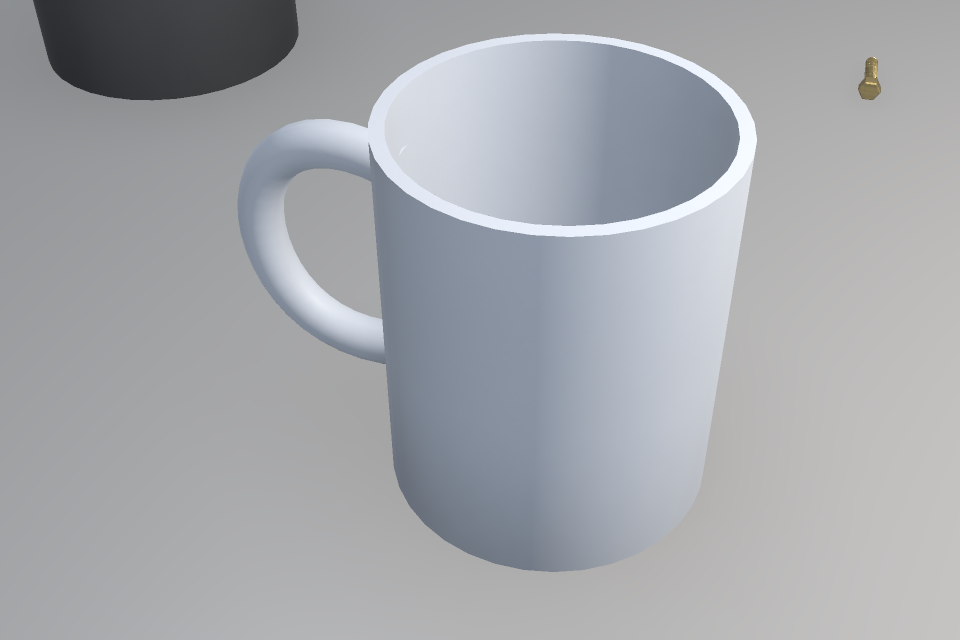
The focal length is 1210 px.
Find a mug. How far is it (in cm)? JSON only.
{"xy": [526, 321], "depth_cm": 20.7}
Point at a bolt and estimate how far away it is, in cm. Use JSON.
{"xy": [870, 80], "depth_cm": 39.3}
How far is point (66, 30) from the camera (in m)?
0.391
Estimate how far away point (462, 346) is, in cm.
21.6
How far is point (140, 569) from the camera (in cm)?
25.1
